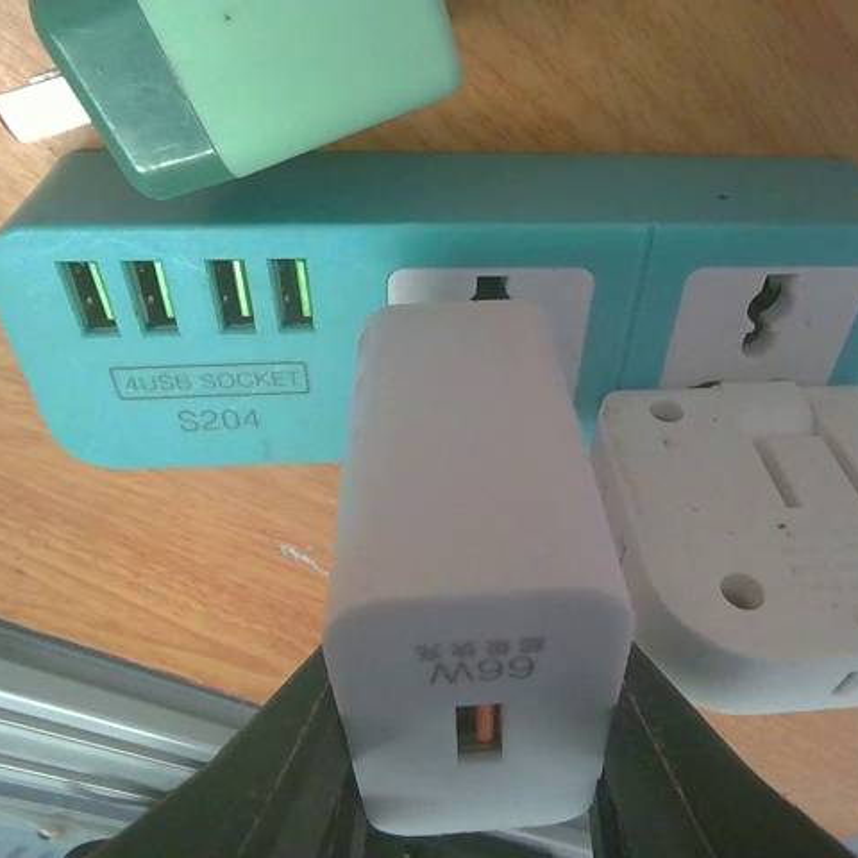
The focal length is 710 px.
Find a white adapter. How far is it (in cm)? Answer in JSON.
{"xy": [478, 633], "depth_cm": 6.3}
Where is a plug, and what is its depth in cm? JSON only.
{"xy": [204, 93], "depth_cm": 8.1}
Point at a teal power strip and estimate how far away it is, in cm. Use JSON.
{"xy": [185, 329], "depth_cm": 11.3}
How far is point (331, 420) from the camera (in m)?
0.128
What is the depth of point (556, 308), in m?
0.117
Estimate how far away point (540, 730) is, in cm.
7.4
